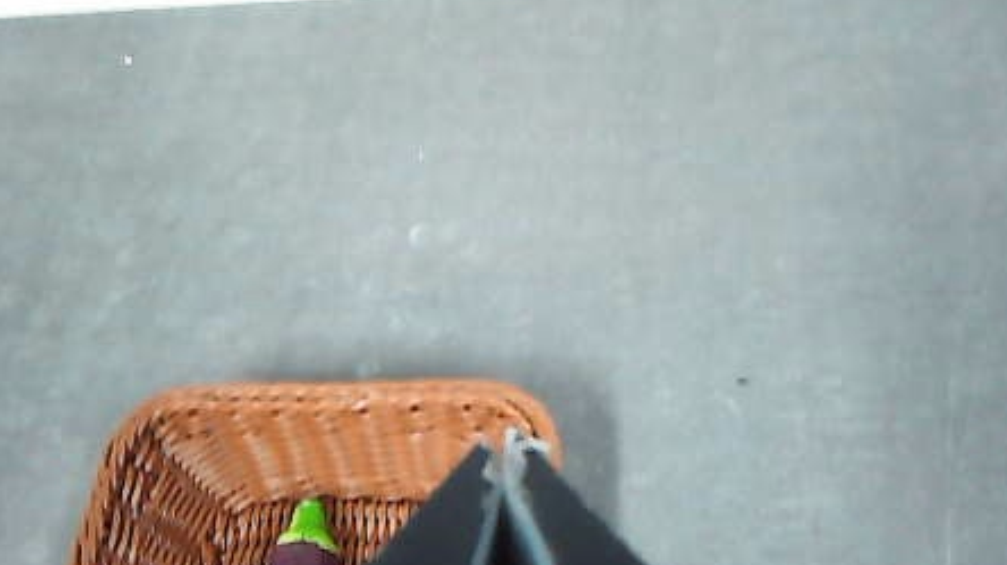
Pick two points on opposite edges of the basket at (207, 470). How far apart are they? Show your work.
Real size ≈ 18.3 cm
Edges: (71, 560), (495, 382)
Apparent size = √((495 - 71)² + (560 - 382)²) = 460 px
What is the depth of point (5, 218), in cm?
59.8
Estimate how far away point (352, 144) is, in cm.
59.8
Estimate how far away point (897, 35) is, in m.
0.591
